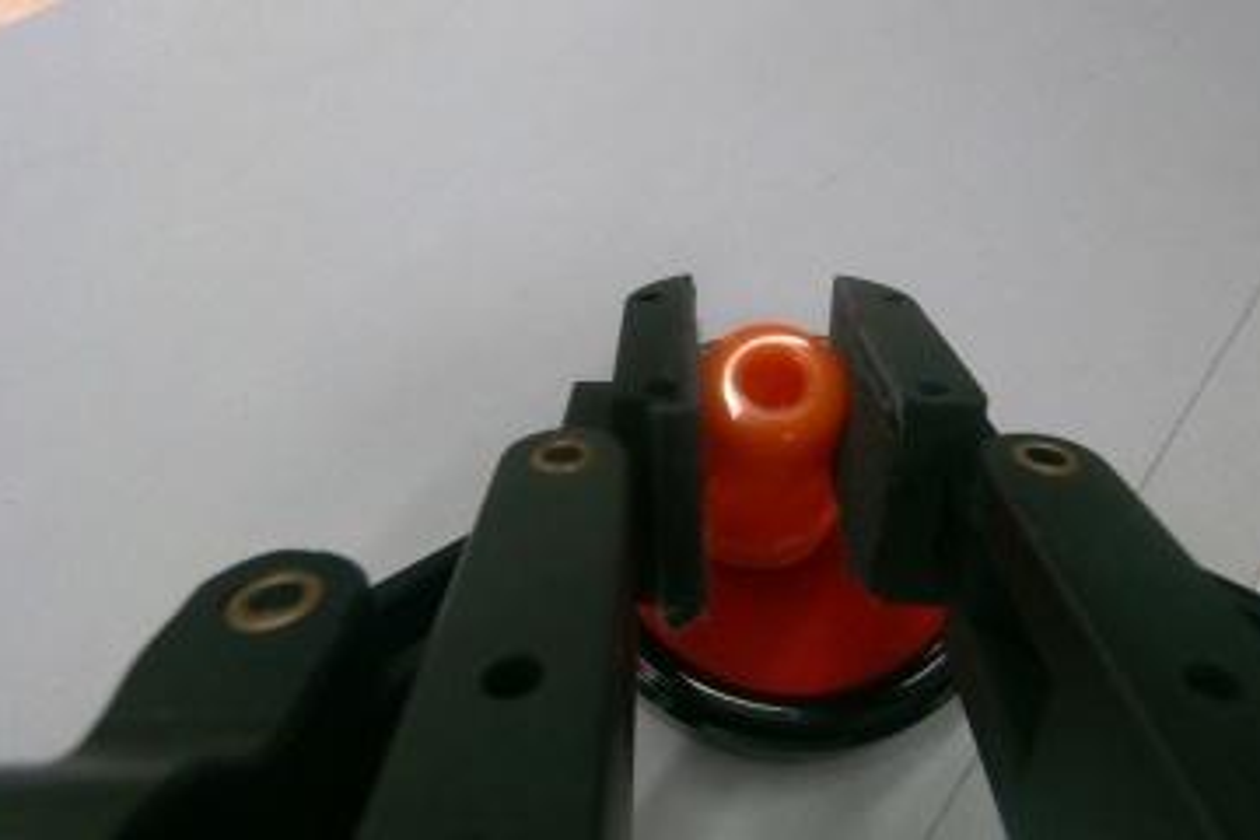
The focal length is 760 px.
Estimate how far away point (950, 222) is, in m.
0.165
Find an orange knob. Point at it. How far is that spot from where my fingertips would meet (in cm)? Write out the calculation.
Where the fingertips would meet: at (744, 387), depth: about 10.8 cm
Orange knob: at (775, 397), depth: about 10.2 cm
Ahead = object depth - fingertip depth = 10.2 - 10.8 = -0.6 cm
Right of the fingertips: about 0.4 cm
Down from the fingertips: about 0.2 cm
Straight-line distance = sqrt(ahead^2 + right^2 + down^2) = sqrt((-0.6)^2 + 0.4^2 + 0.2^2) = 0.7 cm
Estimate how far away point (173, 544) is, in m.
0.124
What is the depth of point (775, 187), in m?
0.171
